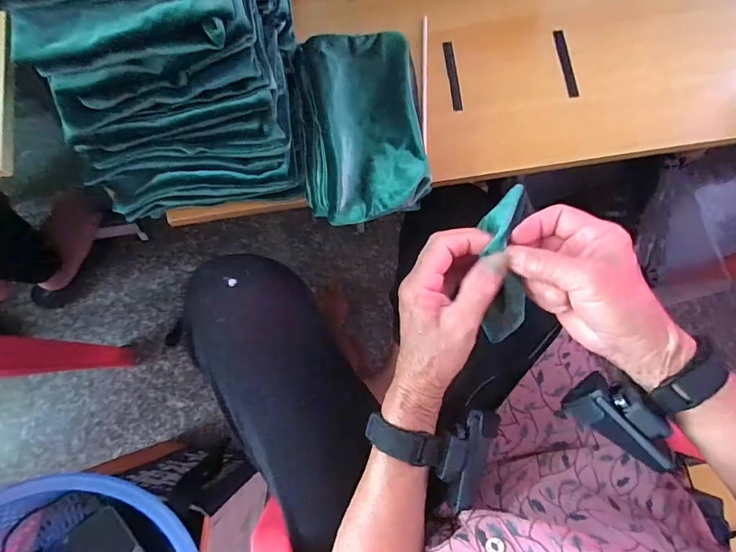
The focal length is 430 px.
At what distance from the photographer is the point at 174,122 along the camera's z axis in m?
0.35

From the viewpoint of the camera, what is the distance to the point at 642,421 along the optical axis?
302mm

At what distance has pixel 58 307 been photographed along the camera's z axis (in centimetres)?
83.1

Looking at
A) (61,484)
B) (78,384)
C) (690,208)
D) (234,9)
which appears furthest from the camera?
(78,384)

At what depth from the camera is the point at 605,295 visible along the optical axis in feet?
0.95

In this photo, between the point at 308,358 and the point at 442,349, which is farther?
the point at 308,358

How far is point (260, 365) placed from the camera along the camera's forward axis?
0.37 m

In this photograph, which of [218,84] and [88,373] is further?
[88,373]

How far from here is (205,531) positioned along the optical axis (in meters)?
0.49

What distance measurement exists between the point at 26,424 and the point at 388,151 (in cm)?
87.7

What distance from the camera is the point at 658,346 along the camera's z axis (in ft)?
0.96

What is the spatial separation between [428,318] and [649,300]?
154mm

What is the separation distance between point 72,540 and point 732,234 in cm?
122.5

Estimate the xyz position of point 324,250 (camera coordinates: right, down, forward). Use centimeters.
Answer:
(-9.2, -5.4, 90.3)

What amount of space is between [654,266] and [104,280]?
106.9cm

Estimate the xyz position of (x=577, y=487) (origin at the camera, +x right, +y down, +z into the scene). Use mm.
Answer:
(180, 181, 367)

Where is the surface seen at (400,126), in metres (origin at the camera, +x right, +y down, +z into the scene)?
(0.029, -0.134, 0.384)

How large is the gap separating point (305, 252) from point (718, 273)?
756mm

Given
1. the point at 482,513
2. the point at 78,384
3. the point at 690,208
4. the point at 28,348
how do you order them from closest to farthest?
the point at 482,513, the point at 28,348, the point at 690,208, the point at 78,384

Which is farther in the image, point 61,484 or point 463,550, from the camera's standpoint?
point 61,484

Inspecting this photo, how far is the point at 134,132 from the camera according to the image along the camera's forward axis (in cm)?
35.6

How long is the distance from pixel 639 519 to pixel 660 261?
60.8 centimetres

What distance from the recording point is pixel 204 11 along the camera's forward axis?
29.1 centimetres
